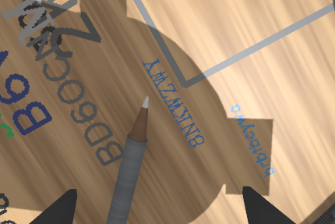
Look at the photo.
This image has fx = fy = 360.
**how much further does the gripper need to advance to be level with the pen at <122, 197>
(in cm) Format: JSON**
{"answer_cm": 0.8}

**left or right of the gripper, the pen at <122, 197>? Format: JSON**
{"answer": "left"}

